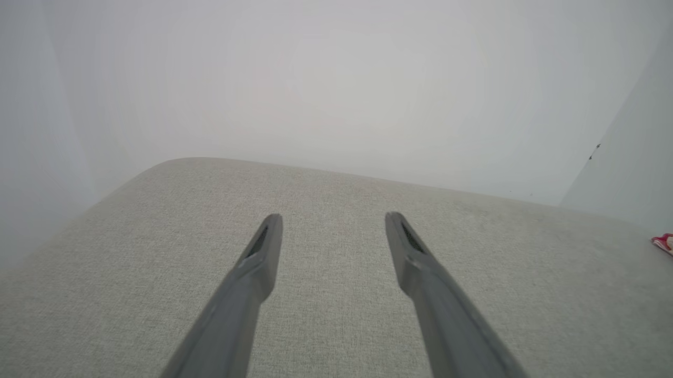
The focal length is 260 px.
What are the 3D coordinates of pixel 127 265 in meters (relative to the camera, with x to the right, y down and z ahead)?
(-0.203, 0.084, 0.245)

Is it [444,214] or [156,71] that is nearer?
[444,214]

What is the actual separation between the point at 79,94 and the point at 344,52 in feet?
1.994

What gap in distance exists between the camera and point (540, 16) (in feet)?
1.712

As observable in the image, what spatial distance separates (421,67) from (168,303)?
1.955ft

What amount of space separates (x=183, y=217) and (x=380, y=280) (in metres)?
0.248

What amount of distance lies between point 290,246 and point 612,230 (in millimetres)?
492

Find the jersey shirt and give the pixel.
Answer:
(663, 243)

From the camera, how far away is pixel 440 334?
5.9 cm

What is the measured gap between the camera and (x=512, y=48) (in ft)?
1.811

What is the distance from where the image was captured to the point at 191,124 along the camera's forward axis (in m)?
0.607

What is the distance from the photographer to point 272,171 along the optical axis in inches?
18.00

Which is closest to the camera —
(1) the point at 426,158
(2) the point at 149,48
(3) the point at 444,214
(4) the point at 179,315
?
(4) the point at 179,315

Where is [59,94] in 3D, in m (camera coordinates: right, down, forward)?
(-0.636, -0.195, 0.562)

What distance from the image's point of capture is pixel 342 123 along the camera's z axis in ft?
2.038

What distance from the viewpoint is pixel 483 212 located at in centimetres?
38.7

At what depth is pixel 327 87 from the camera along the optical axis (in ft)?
1.907

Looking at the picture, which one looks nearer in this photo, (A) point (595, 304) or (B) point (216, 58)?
(A) point (595, 304)
